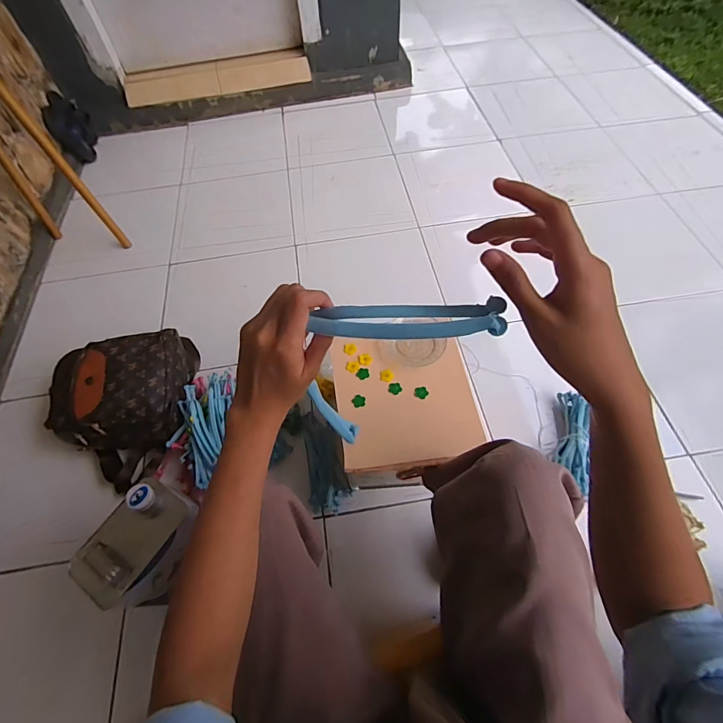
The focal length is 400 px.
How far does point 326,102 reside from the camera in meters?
1.531

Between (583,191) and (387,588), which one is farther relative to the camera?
(583,191)

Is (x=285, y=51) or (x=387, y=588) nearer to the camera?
(x=387, y=588)

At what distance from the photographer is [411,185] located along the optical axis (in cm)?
130.5

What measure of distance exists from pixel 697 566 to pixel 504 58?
216.6 centimetres

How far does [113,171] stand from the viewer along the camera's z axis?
4.975ft

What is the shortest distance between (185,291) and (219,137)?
0.747m

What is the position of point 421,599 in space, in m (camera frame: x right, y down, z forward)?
(0.110, 0.443, 0.795)

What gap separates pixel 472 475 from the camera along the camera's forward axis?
1.646 feet

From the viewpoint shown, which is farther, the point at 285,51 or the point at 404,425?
the point at 285,51

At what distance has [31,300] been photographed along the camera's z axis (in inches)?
42.83

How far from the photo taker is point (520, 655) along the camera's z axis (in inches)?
16.70

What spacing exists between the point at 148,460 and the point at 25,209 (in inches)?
35.06

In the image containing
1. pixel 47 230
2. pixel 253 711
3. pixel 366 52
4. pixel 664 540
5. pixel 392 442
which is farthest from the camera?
pixel 366 52

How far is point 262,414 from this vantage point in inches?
13.17

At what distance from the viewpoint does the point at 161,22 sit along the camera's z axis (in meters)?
1.329

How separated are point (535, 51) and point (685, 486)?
1825 mm

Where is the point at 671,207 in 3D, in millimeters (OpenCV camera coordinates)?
(928, -467, 1203)

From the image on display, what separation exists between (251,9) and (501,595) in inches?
73.23

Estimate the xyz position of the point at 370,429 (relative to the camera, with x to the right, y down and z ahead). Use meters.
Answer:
(0.013, 0.111, 0.686)

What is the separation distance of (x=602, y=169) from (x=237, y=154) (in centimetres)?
124.3

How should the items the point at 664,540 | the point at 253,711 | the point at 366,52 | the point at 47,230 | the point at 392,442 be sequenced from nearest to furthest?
1. the point at 664,540
2. the point at 253,711
3. the point at 392,442
4. the point at 47,230
5. the point at 366,52

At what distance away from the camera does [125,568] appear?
607 millimetres
